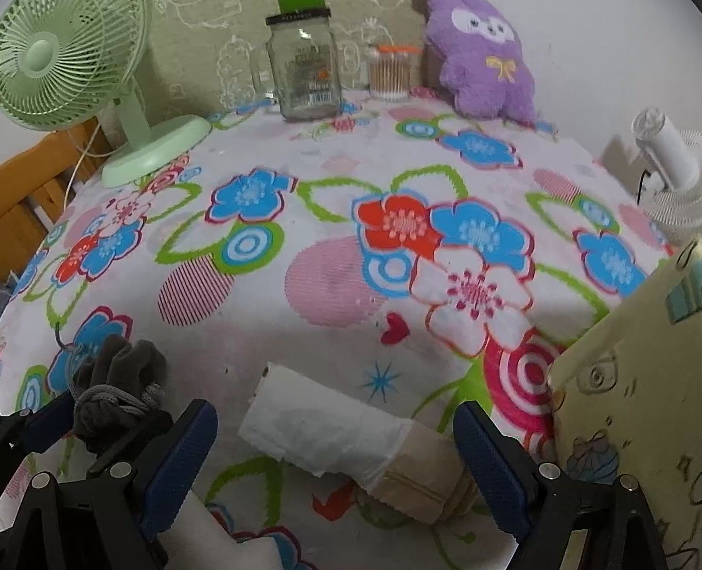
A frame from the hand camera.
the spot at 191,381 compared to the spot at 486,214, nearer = The spot at 191,381
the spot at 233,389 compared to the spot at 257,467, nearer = The spot at 257,467
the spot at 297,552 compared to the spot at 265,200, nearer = The spot at 297,552
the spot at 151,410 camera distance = 0.113m
